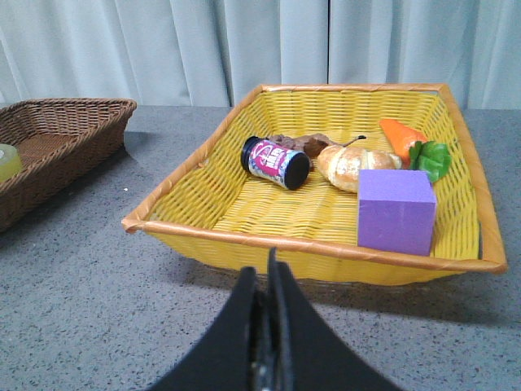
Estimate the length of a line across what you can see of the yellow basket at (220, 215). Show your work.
Actual size ~ 29.7 cm
Edges: (157, 187), (487, 183)
Size in pixels = sqrt((487 - 157)**2 + (187 - 183)**2) = 330 px
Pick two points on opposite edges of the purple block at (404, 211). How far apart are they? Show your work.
Actual size ~ 5.9 cm
Edges: (359, 209), (434, 213)
Size in pixels = sqrt((434 - 359)**2 + (213 - 209)**2) = 75 px
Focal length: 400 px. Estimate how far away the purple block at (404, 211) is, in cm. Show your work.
Depth = focal length * actual size / size in pixels = 400 * 5.9 / 75 = 31.5 cm
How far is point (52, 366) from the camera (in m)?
0.303
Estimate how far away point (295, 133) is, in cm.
63.1
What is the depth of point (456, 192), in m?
0.378
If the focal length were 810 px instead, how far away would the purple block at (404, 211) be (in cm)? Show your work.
Depth = focal length * actual size / size in pixels = 810 * 5.9 / 75 = 63.7 cm
